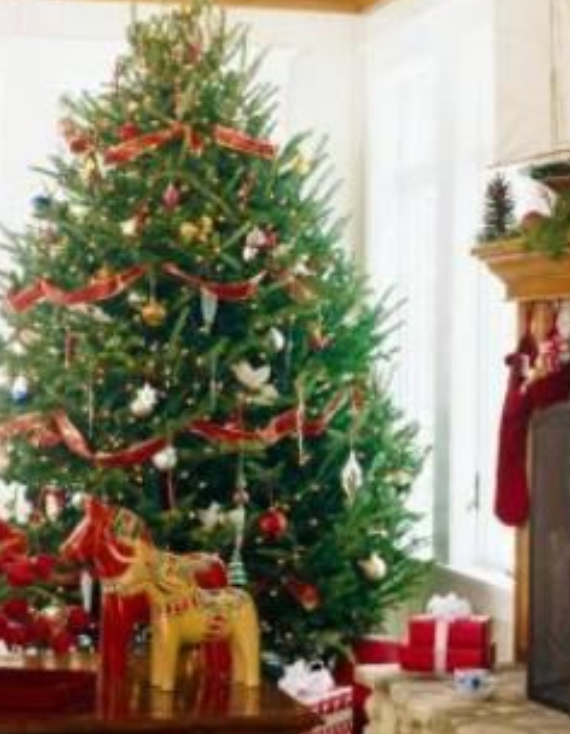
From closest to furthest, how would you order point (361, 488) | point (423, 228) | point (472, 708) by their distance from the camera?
1. point (472, 708)
2. point (361, 488)
3. point (423, 228)

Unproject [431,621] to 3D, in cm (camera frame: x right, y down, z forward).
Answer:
(46, 81, 657)

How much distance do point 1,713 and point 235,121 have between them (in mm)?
2985

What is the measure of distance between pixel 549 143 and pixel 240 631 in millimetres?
1882

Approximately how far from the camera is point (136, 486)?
676 centimetres

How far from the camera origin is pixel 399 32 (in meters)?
8.34

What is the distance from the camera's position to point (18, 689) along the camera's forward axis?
15.1 feet

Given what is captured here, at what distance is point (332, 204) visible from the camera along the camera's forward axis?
8798 millimetres

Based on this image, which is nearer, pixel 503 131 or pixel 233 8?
pixel 503 131

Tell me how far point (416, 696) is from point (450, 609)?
72 centimetres

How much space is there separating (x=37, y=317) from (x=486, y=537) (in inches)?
73.3

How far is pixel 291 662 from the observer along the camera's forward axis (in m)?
6.97

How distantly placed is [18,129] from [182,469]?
7.66 ft

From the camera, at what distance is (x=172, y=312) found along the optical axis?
6816mm

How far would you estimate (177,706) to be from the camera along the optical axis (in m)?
4.61

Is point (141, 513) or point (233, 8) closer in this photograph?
point (141, 513)

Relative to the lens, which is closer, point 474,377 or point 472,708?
point 472,708

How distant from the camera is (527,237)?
5.81 metres

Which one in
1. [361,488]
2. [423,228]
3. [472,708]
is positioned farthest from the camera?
[423,228]

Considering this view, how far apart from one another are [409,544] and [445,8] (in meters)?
1.99

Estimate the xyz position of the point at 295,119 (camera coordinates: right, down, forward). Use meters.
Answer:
(0.05, -1.04, 8.81)

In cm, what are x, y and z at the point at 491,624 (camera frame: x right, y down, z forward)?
(70, 88, 707)

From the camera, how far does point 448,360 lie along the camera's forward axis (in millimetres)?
7832
